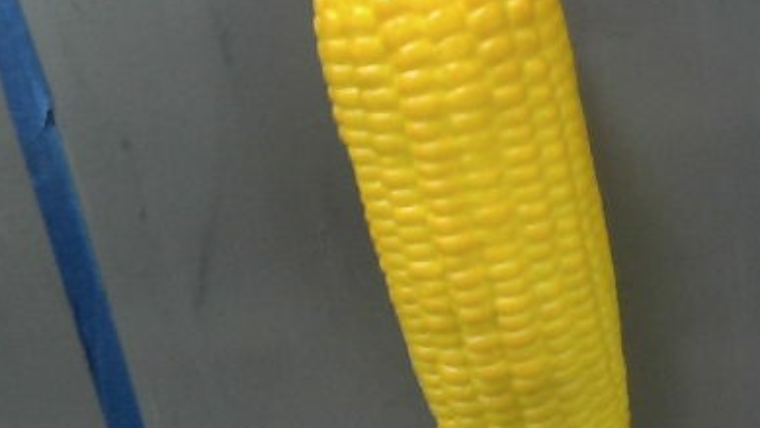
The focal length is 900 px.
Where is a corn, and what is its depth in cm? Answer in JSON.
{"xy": [446, 55], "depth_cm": 16.1}
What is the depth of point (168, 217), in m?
0.222
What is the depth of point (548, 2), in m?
0.174
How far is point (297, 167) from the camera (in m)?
0.218
